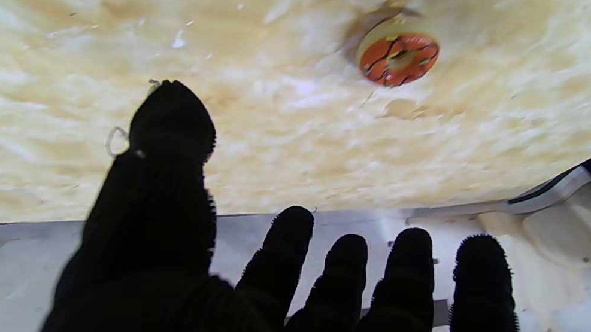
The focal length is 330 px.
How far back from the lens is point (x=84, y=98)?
9 inches

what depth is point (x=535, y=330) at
19 inches

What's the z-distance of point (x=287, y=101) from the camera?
10 inches

